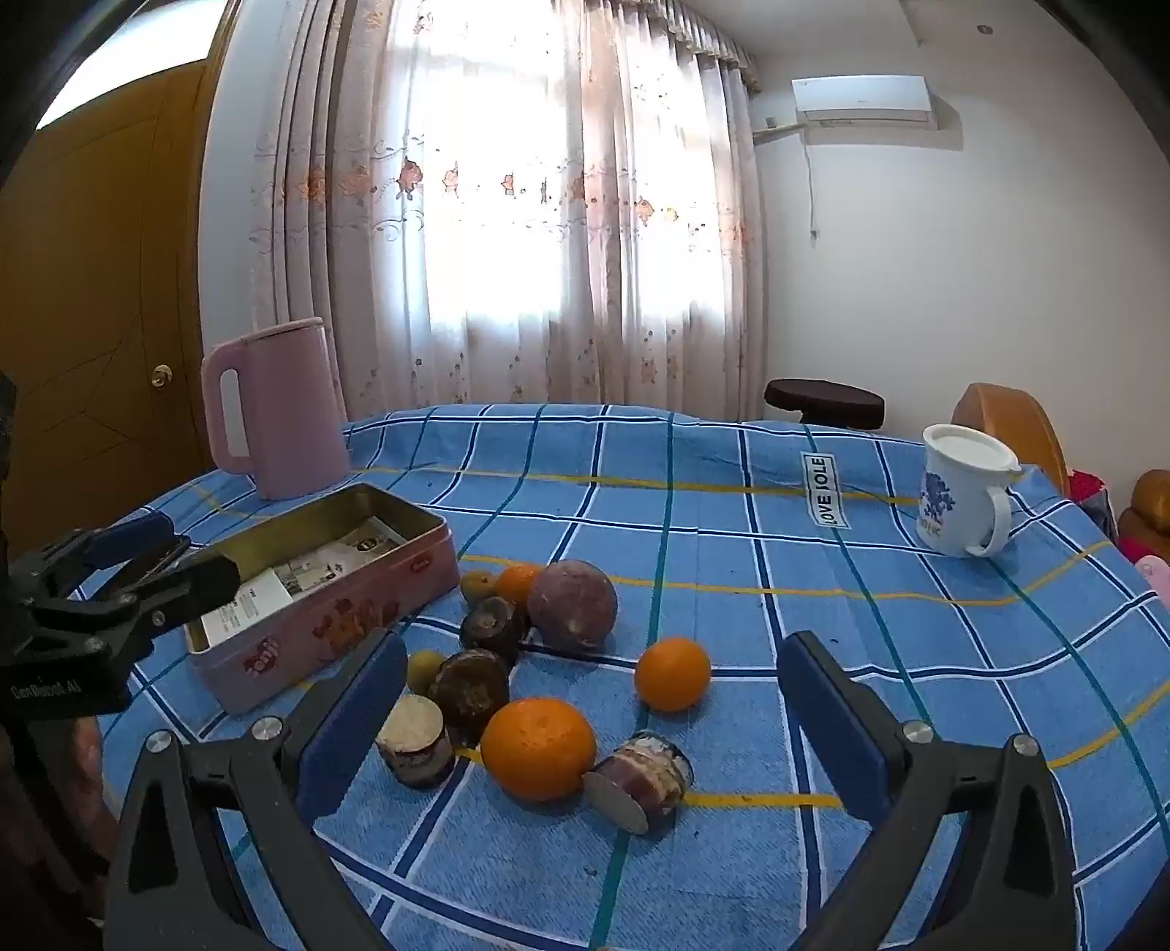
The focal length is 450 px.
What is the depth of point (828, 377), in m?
2.180
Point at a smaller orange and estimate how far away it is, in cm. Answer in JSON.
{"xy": [672, 675], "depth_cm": 19.6}
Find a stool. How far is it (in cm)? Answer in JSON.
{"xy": [823, 404], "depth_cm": 178.9}
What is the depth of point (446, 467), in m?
0.503
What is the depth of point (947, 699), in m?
0.170
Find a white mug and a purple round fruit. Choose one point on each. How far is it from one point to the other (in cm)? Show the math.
White mug: pixel (964, 510), depth ≈ 27.9 cm
Purple round fruit: pixel (570, 599), depth ≈ 22.9 cm
Offset across the image ≈ 32.7 cm
Depth offset = 27.9 − 22.9 = 5.0 cm
Distance = √(offset across the image² + depth offset²) = √(32.7² + 5.0²) = 33.1 cm
